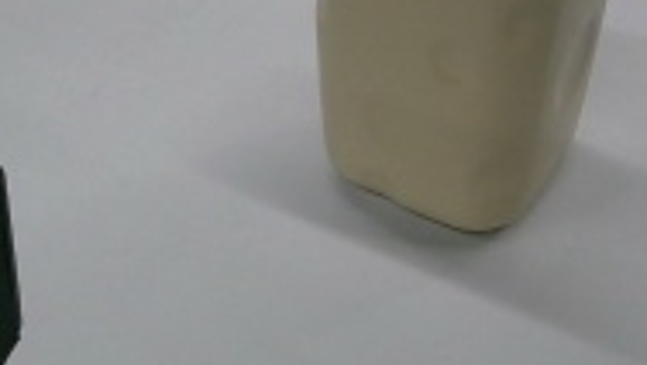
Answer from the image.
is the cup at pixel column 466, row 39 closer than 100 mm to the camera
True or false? False.
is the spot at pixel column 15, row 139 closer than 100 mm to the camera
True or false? False.
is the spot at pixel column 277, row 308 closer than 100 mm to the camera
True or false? False.
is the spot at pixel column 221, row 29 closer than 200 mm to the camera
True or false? False.
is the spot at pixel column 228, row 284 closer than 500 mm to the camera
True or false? True.
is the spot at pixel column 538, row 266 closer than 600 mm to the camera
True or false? True.
